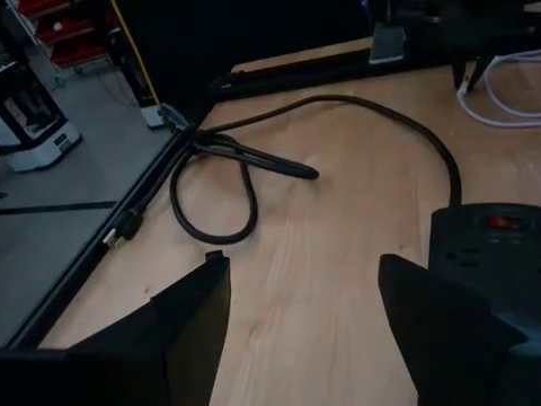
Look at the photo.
Which is nearer to the camera, would you say: the spot at column 285, row 133 or the spot at column 448, row 376? Between the spot at column 285, row 133 and the spot at column 448, row 376, the one closer to the camera is the spot at column 448, row 376.
What's the depth of the spot at column 96, row 95 in this frame, in inches? Looking through the camera, the spot at column 96, row 95 is about 141.9 in away.
What is the Euclidean distance between the spot at column 121, row 128 and the spot at column 285, row 133, in inches? The real-world distance between the spot at column 121, row 128 and the spot at column 285, row 133 is approximately 105.0 in.
